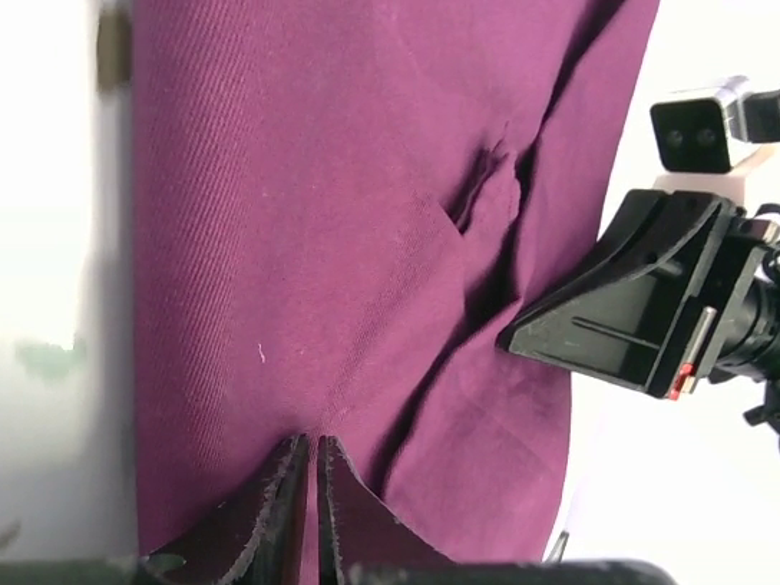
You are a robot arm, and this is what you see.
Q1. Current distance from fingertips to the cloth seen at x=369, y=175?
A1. approx 72mm

